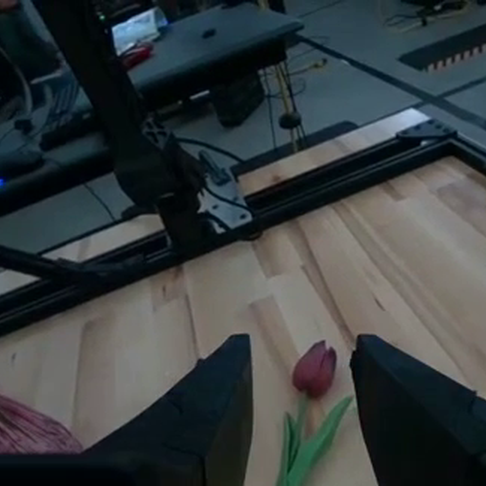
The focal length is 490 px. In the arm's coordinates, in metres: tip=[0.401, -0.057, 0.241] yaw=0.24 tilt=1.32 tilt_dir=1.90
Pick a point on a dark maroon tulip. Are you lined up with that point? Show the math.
Dark maroon tulip: pixel (313, 368)
Where the gripper would land, going straight down: below the picture
Offset right in the picture: about -0.039 m
Offset up in the picture: about 0.198 m
Picture right, in the arm's axes = (cos(yaw), sin(yaw)) = (cos(0.24), sin(0.24)) = (0.971, 0.238)
Picture up, in the arm's axes = (-sin(yaw), cos(yaw)) = (-0.238, 0.971)
Move = offset right * picture right + offset up * picture up = -0.039 * (0.971, 0.238) + 0.198 * (-0.238, 0.971) = (-0.085, 0.183) m
New position = tip + move = (0.401, -0.057) + (-0.085, 0.183) = (0.316, 0.126) m
Length of the move = sqrt((-0.085)^2 + 0.183^2) = 0.202 m
Lined up (within 0.02 m)? 0.202 >= 0.02, so no
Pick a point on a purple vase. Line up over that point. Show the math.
Purple vase: pixel (5, 419)
Where the gripper would land, going straight down: below the picture
Offset right in the picture: about -0.272 m
Offset up in the picture: about 0.157 m
Picture right, in the arm's axes = (cos(yaw), sin(yaw)) = (cos(0.24), sin(0.24)) = (0.971, 0.238)
Picture up, in the arm's axes = (-sin(yaw), cos(yaw)) = (-0.238, 0.971)
Move = offset right * picture right + offset up * picture up = -0.272 * (0.971, 0.238) + 0.157 * (-0.238, 0.971) = (-0.301, 0.088) m
New position = tip + move = (0.401, -0.057) + (-0.301, 0.088) = (0.100, 0.031) m
Length of the move = sqrt((-0.301)^2 + 0.088^2) = 0.314 m
Lined up to begin with (within 0.02 m)? 0.314 >= 0.02, so no
